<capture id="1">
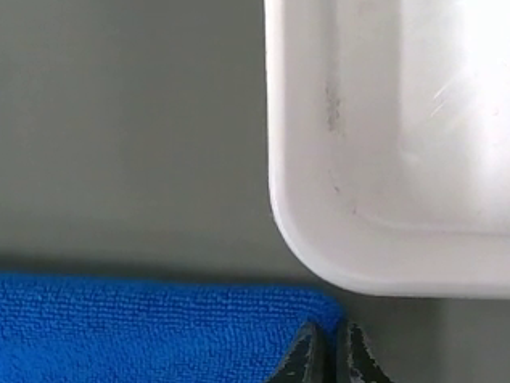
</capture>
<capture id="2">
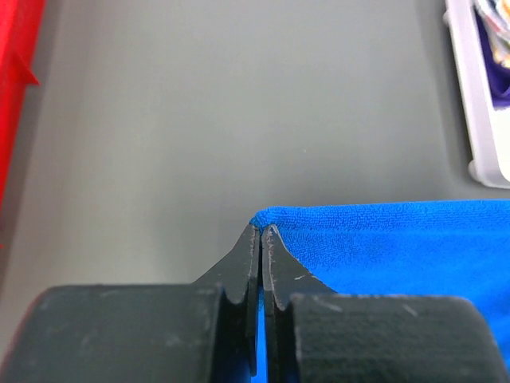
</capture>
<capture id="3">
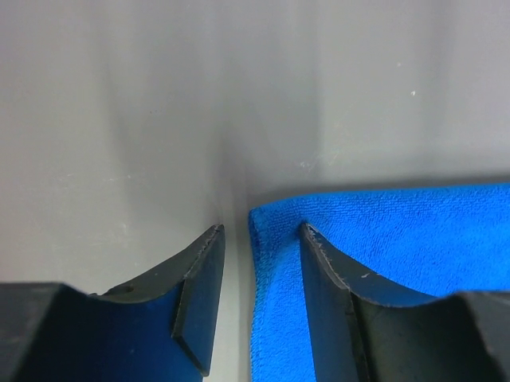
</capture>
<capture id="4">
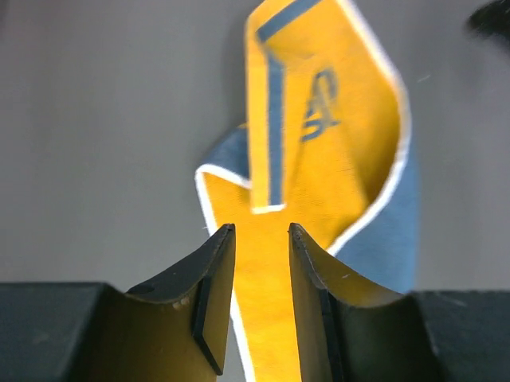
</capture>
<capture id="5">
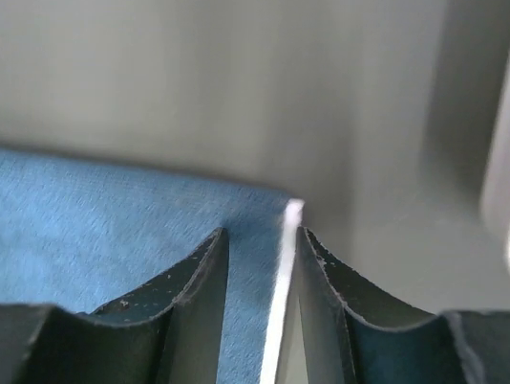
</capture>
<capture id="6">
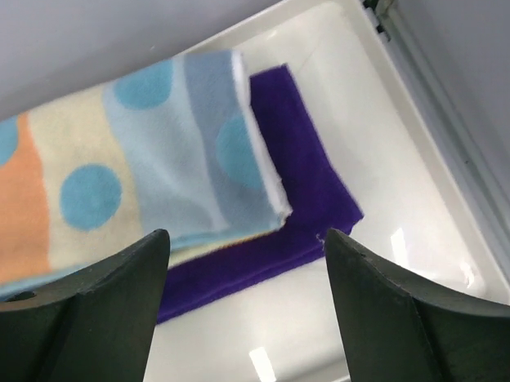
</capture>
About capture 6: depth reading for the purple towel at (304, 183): 23.6 centimeters
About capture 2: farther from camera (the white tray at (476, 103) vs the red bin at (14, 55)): the white tray
